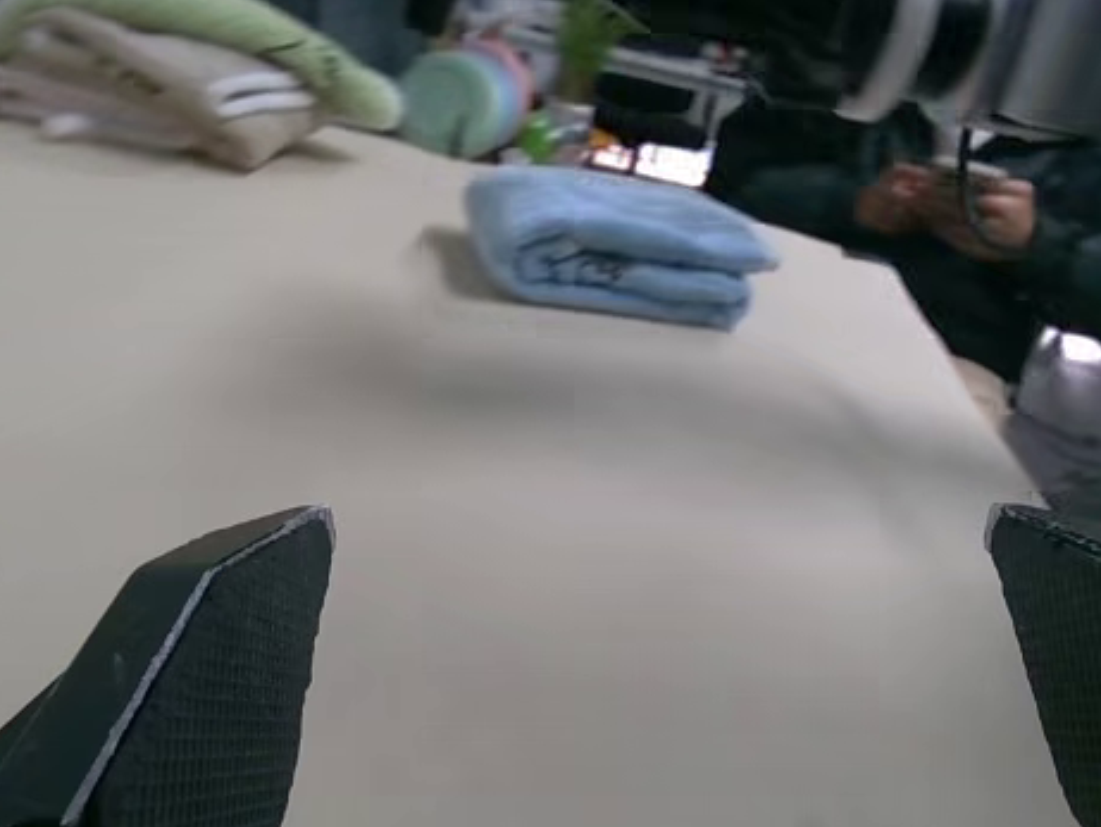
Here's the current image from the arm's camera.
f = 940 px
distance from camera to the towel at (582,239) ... 18.3 in
